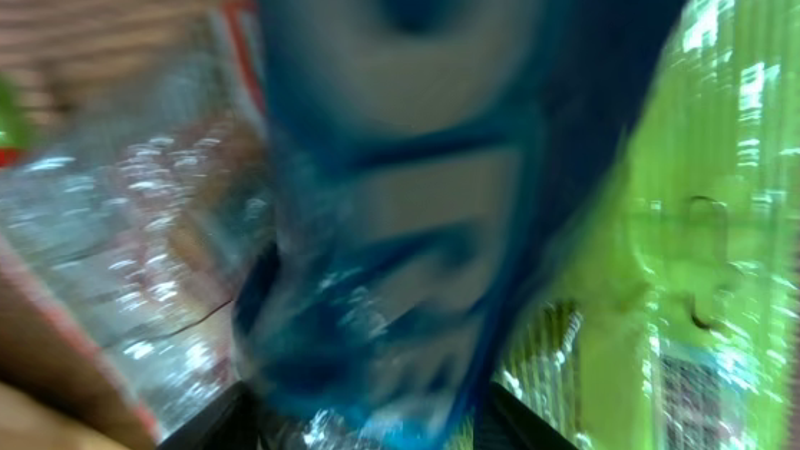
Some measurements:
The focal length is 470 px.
### What's the along-axis gap between the gripper tips and the green snack packet located at column 650, row 358?
About 0.8 cm.

### How much should the hand move in the plane perpendicular to the gripper's axis to point right at the green snack packet located at column 650, row 358?
Right: 6.1 cm, up: 0.6 cm.

